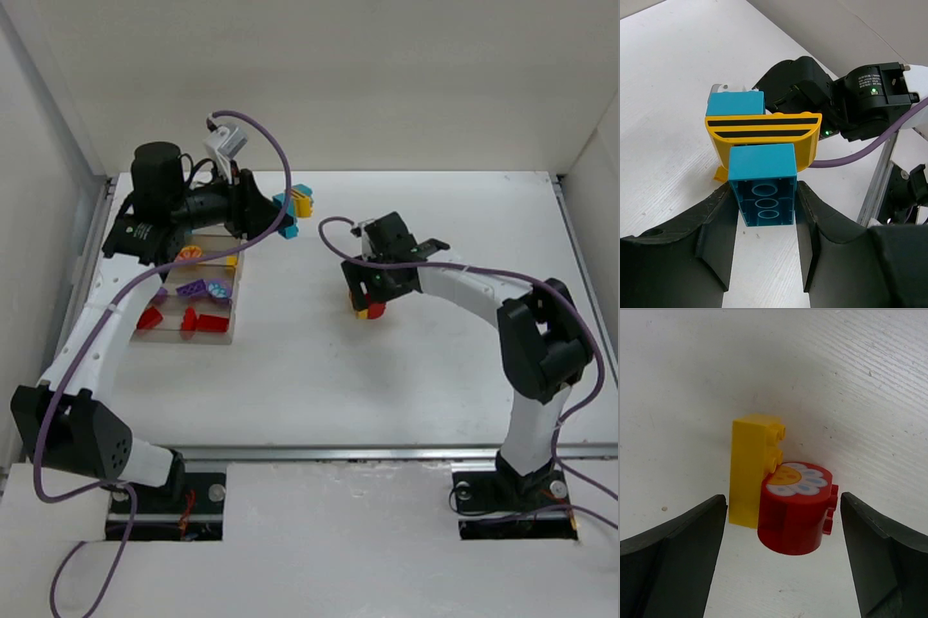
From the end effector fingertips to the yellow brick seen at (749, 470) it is 2.7 centimeters.
